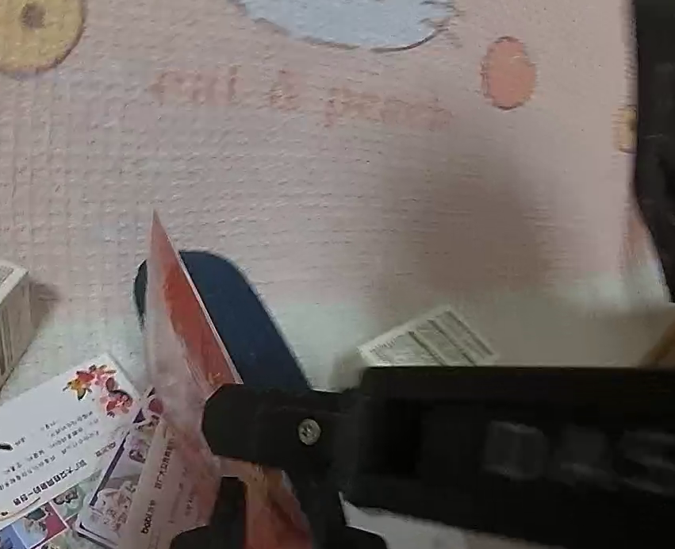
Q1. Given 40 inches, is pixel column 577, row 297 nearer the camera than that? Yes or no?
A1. yes

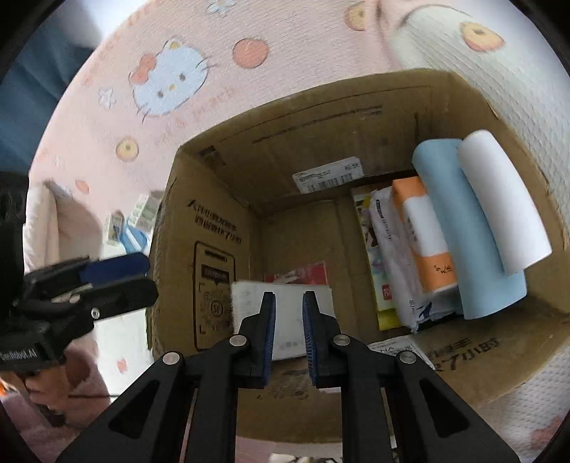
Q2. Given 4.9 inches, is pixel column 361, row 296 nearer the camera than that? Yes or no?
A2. no

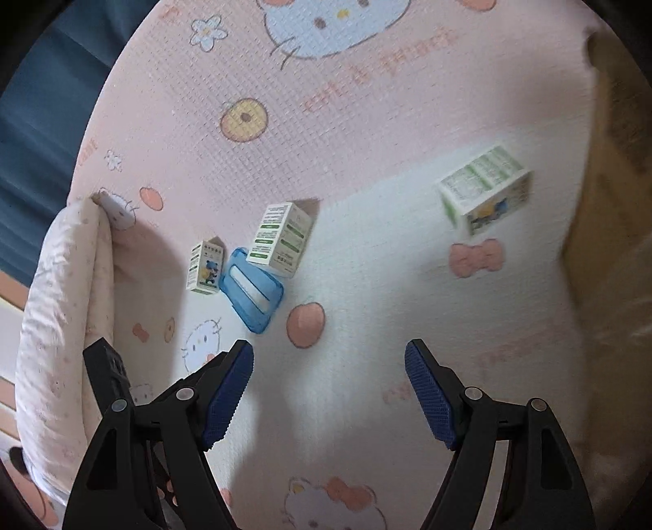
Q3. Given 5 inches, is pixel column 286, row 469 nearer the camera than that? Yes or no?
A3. no

